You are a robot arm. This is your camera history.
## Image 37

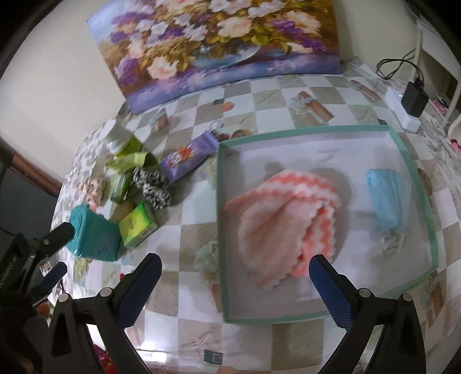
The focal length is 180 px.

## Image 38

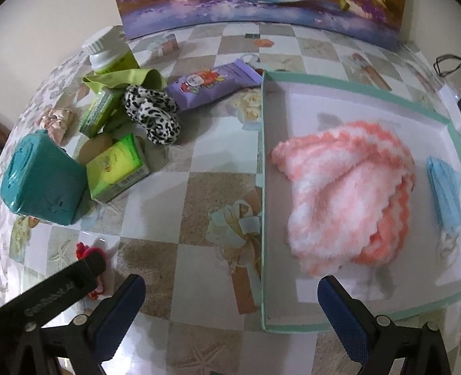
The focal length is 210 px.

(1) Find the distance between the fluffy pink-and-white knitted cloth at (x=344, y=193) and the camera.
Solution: It's roughly 0.141 m from the lens.
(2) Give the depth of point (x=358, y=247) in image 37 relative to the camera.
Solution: I'd say 0.170 m.
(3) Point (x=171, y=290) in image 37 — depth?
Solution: I'd estimate 0.211 m.
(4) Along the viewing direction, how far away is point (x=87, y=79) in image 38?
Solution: Close to 0.177 m.
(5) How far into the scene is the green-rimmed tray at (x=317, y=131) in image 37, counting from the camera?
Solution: About 0.221 m.
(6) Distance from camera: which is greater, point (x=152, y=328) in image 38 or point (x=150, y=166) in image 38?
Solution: My answer is point (x=150, y=166) in image 38.
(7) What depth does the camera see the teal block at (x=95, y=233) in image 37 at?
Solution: That's 0.209 m.
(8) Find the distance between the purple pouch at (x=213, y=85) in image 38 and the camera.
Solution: About 0.200 m.
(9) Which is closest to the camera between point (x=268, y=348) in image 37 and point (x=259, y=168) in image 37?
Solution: The nearer one is point (x=268, y=348) in image 37.
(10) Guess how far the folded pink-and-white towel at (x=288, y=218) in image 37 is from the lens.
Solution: Around 0.177 m.
